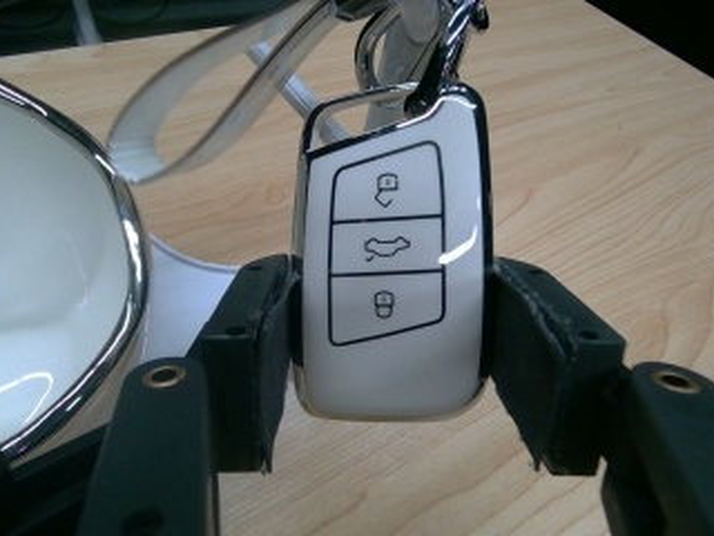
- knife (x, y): no knife in this image
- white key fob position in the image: (x=389, y=278)
